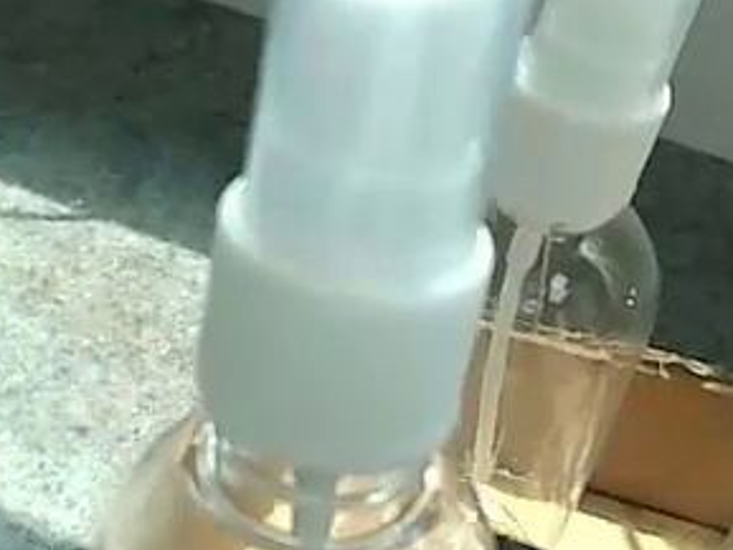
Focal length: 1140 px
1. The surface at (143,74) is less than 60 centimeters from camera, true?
yes
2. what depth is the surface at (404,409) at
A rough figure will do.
10 centimeters
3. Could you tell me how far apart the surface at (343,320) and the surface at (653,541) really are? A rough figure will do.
17 centimeters
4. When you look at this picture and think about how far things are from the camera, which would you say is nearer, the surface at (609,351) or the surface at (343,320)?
the surface at (343,320)
